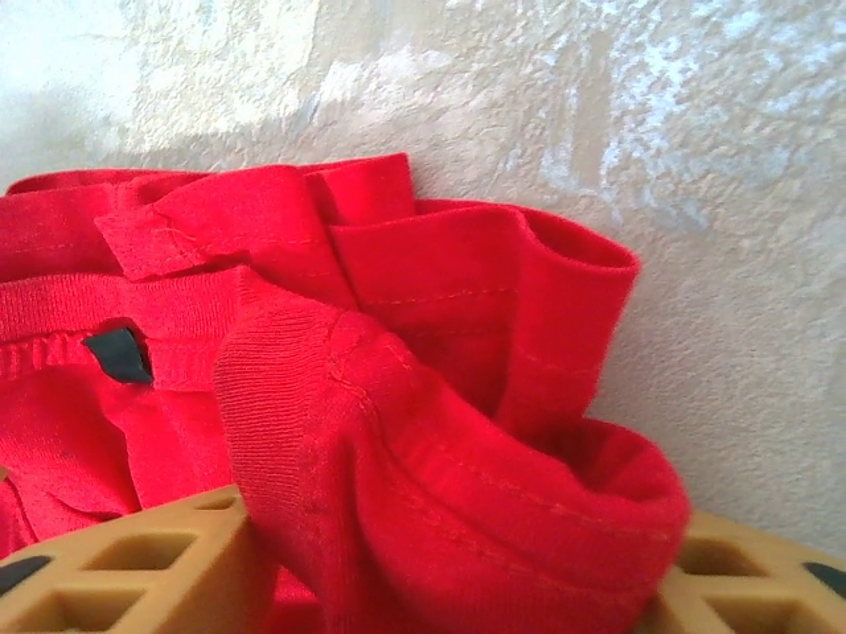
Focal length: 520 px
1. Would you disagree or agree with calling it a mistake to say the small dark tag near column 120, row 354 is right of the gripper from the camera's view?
Agree
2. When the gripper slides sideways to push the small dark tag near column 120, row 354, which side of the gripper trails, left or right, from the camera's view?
Right
